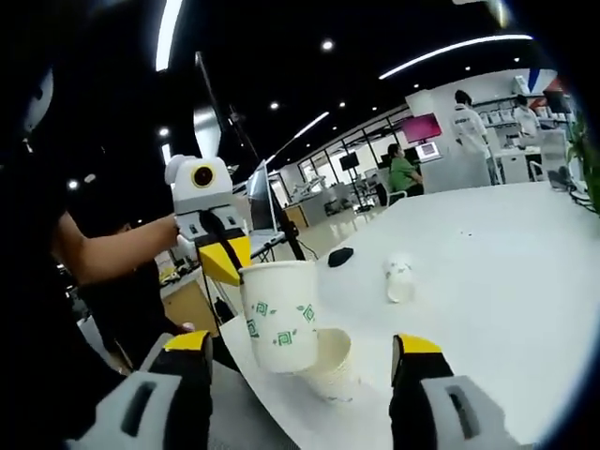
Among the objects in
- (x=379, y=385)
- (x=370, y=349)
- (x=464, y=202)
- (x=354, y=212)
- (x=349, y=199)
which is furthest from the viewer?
(x=349, y=199)

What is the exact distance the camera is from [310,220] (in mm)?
5051

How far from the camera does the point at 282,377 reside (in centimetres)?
27.6

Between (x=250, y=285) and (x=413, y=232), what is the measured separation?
62.8cm

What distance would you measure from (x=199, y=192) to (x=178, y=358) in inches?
7.66

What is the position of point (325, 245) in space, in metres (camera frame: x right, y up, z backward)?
(0.412, -0.077, -3.237)

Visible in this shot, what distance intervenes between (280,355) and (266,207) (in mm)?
563

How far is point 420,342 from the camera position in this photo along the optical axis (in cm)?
8.2

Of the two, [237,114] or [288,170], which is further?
[288,170]

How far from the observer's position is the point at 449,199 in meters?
0.73

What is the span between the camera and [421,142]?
2.28 meters

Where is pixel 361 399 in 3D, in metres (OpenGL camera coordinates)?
(0.079, -0.208, -0.186)

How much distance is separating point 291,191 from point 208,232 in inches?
223.02

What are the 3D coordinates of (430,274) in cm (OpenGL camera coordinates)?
(28.8, -7.5, -36.5)

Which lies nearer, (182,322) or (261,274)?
(261,274)

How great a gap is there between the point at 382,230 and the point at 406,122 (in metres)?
2.52

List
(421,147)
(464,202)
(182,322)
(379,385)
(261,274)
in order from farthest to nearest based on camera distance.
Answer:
(421,147)
(182,322)
(464,202)
(379,385)
(261,274)

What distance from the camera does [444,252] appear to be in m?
0.41

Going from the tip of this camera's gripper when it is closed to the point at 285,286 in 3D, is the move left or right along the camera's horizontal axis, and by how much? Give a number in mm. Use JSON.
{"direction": "left", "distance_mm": 22}

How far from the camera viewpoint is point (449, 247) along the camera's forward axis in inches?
16.19

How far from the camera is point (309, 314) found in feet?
0.45

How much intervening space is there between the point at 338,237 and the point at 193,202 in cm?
321.6

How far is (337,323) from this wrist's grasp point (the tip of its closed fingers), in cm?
26.7

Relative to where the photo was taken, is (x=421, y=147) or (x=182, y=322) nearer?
(x=182, y=322)

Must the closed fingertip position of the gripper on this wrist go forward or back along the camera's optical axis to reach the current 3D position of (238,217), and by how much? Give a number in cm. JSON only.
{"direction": "forward", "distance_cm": 9.7}

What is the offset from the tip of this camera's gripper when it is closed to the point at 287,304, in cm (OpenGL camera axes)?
(-2.1, 1.1, -0.5)

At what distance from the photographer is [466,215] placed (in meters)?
0.52
